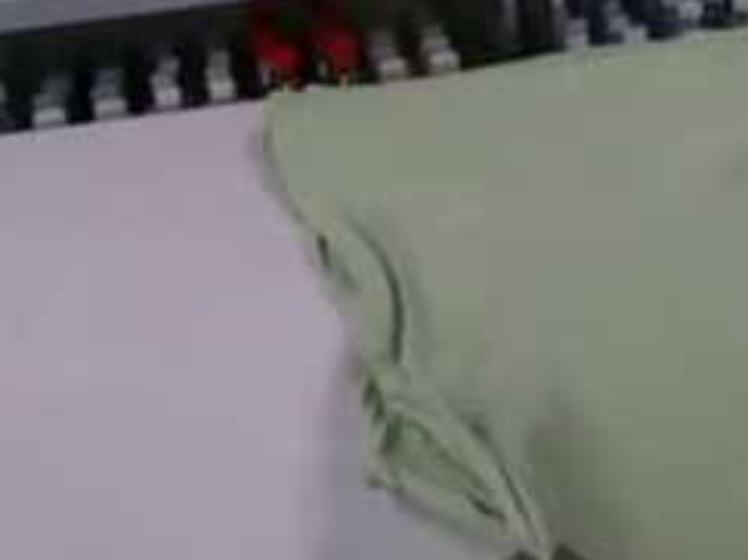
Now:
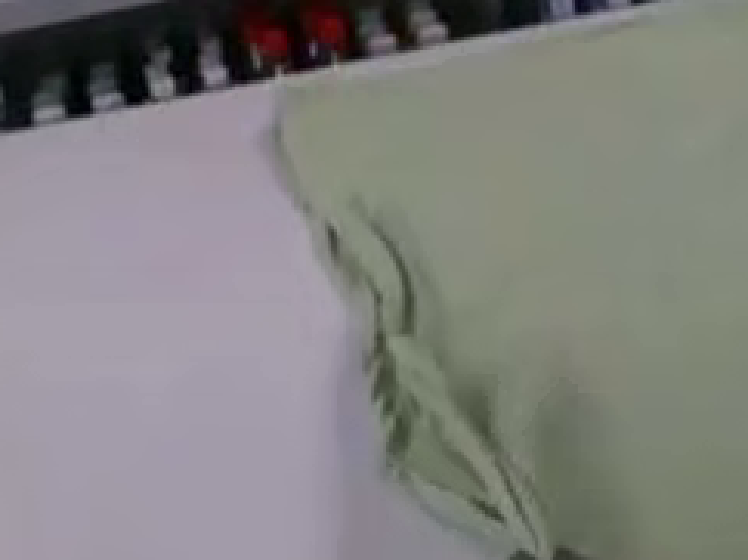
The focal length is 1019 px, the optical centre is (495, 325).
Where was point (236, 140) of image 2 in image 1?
[229, 147]
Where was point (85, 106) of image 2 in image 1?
[86, 111]
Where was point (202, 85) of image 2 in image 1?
[208, 97]
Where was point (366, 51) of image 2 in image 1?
[376, 73]
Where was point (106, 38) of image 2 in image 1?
[113, 43]
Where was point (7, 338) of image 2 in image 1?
out of view
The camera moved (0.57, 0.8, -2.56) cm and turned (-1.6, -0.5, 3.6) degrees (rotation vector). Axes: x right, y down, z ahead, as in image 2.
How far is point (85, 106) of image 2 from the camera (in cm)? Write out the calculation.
Match in image 1: (86, 111)
Lens distortion: small
Corrected for the turn = (86, 111) rotated by (1.6, 0.5, -3.6) degrees = (80, 108)
Shift in x = 80 - 85 = -5 px, too small to triangulate
Estimated depth ≈ 132.3 cm
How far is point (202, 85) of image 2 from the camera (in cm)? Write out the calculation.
Match in image 1: (208, 97)
Lens distortion: small
Corrected for the turn = (208, 97) rotated by (1.6, 0.5, -3.6) degrees = (201, 86)
Shift in x = 201 - 202 = -1 px, too small to triangulate
Estimated depth ≈ 131.8 cm
